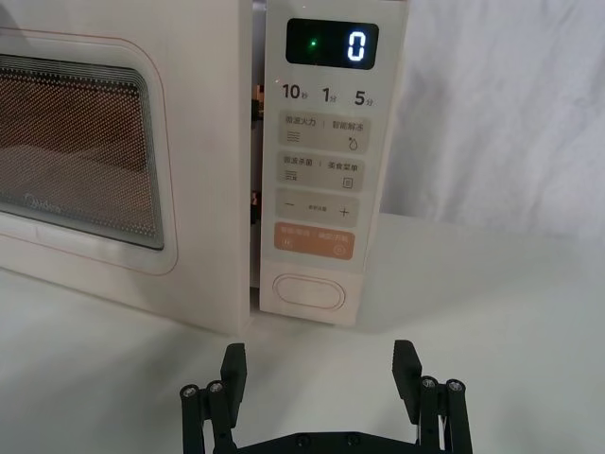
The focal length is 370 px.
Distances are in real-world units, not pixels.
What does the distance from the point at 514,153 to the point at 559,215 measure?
12.5 centimetres

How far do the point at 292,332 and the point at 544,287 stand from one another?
284 millimetres

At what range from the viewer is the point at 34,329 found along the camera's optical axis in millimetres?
292

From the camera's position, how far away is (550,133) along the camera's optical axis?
531mm

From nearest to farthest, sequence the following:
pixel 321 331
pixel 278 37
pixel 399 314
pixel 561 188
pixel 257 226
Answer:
1. pixel 278 37
2. pixel 257 226
3. pixel 321 331
4. pixel 399 314
5. pixel 561 188

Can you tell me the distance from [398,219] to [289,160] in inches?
12.11

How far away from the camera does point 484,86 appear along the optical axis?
52.4 centimetres

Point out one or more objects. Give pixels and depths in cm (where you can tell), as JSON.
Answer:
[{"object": "wide cream button", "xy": [310, 290], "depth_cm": 29.3}, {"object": "orange rectangular button", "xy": [314, 239], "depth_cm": 27.2}, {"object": "door", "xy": [203, 143]}]

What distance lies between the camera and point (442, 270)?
412 mm

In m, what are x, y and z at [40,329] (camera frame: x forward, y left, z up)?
(0.293, 0.208, -0.080)

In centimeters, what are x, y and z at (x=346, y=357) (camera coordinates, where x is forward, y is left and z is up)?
(29.2, -3.5, -10.0)

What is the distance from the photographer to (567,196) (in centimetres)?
56.1

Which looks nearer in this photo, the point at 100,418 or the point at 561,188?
the point at 100,418

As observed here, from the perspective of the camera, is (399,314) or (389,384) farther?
(399,314)

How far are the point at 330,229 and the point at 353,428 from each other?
13.2 cm

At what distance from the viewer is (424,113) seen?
555mm

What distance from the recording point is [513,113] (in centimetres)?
53.0

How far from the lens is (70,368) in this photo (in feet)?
0.86
